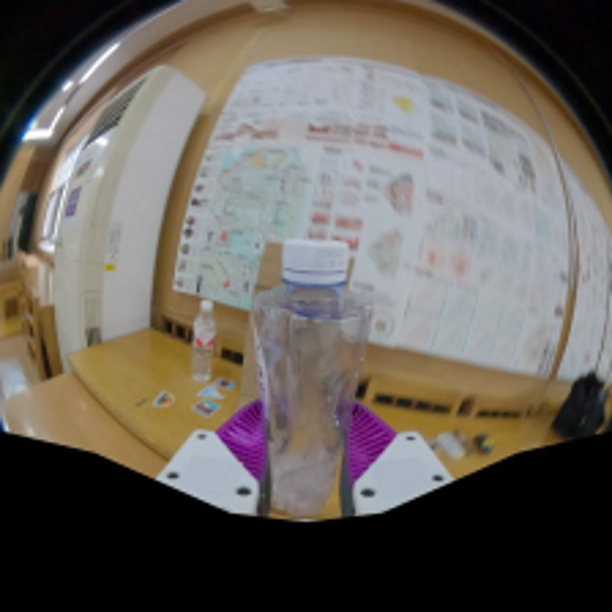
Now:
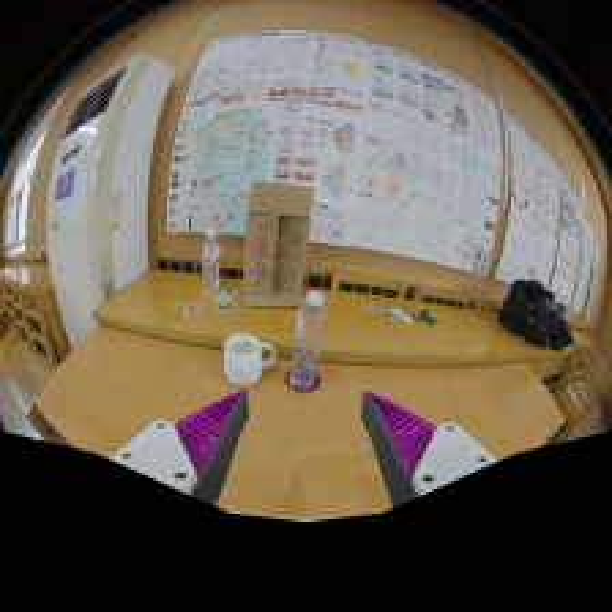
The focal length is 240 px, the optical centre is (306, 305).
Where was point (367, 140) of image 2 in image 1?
[429, 197]
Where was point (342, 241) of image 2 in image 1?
[389, 339]
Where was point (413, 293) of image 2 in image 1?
[468, 408]
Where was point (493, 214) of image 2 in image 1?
[563, 295]
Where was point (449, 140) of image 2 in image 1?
[521, 199]
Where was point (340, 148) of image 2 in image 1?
[394, 207]
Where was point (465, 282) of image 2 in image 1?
[527, 387]
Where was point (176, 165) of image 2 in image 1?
[193, 209]
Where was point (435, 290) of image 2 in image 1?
[493, 402]
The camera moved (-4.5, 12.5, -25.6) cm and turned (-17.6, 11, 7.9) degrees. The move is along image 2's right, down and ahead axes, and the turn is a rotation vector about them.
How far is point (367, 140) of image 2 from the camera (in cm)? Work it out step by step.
Same point in image 1: (429, 197)
Lens distortion: too large to triangulate
Estimated depth ≈ 80.2 cm
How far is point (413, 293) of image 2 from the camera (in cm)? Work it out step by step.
Same point in image 1: (468, 408)
Lens distortion: too large to triangulate
Estimated depth ≈ 108.6 cm
